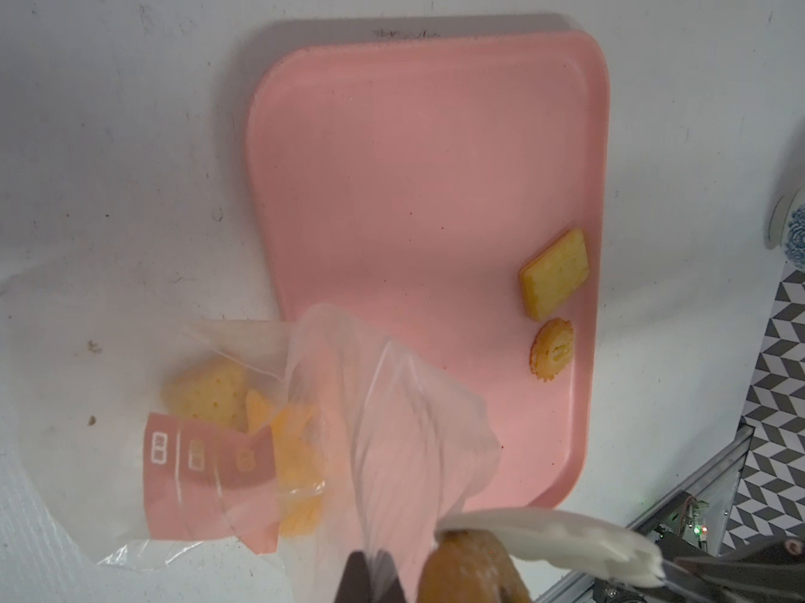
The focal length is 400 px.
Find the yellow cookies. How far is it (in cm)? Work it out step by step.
Location: (207, 393)
Edges: (169, 381), (246, 396)
Span in the image = √((246 - 169)² + (396 - 381)²) = 78 px
Real span ≈ 3.2 cm
Distance = focal length · real span / span in the image = 400 · 3.2 / 78 = 16.4 cm
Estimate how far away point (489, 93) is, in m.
0.209
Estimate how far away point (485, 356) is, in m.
0.257
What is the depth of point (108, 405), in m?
0.158
